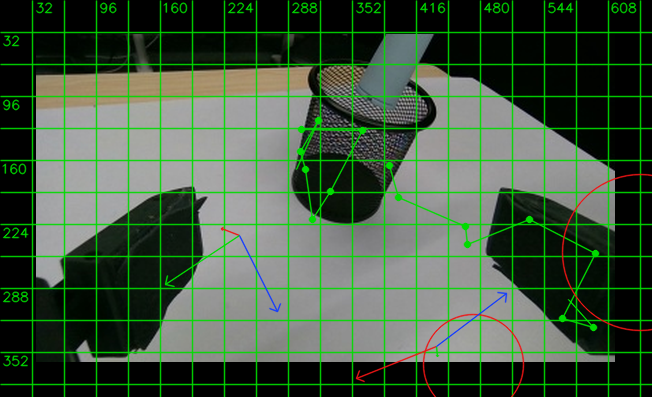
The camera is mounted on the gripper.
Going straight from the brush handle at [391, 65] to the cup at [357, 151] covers 5.7 centimetres.
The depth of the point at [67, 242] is 18.4 centimetres.
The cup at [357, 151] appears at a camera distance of 19.3 centimetres.
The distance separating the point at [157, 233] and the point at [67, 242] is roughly 17.2 centimetres.
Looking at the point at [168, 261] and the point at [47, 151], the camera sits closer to the point at [168, 261].
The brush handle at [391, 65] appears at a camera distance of 18.6 centimetres.
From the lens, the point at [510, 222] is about 8.1 centimetres away.
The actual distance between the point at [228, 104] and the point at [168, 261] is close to 28.7 centimetres.
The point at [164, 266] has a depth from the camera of 6.9 centimetres.
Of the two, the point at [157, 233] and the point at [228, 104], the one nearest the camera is the point at [157, 233].
